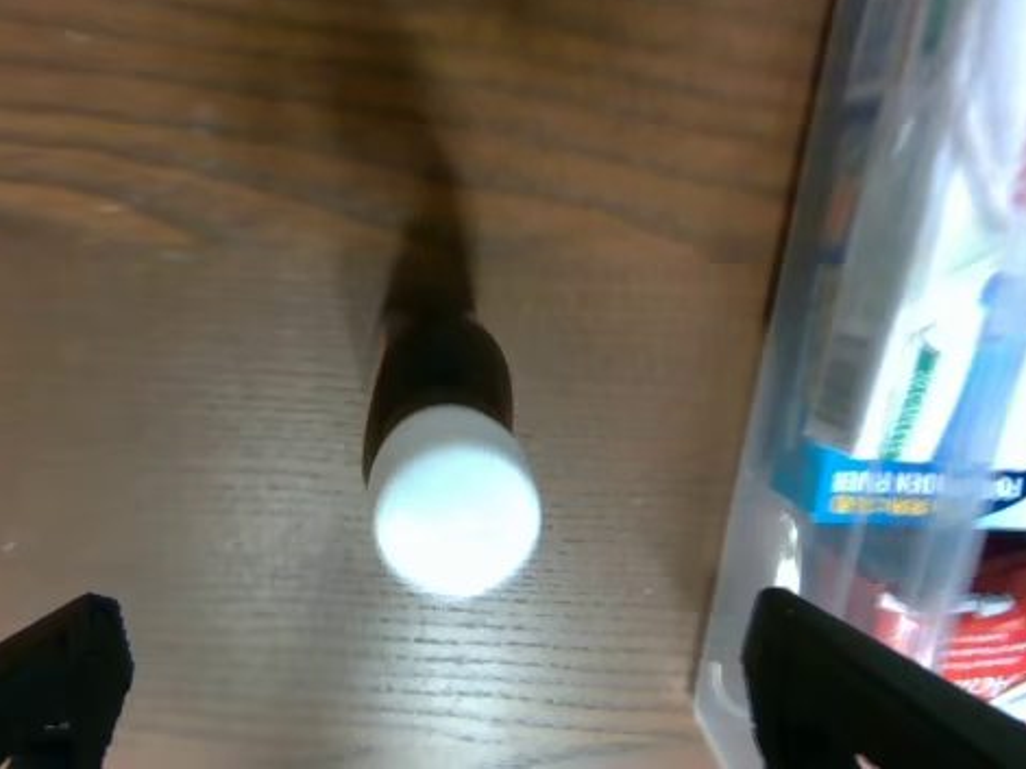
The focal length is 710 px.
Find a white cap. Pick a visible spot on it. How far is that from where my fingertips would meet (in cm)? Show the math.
Where the fingertips would meet: pixel (412, 629), depth ≈ 9.5 cm
White cap: pixel (454, 495), depth ≈ 11.9 cm
Ahead = object depth − fingertip depth = 11.9 − 9.5 = 2.4 cm
Right of the fingertips ≈ 0.7 cm
Down from the fingertips ≈ -1.4 cm
Distance = √(ahead² + right² + down²) = √(2.4² + 0.7² + (-1.4)²) = 2.9 cm
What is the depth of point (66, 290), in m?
0.217
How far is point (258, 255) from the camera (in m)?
0.218
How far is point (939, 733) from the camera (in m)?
0.060
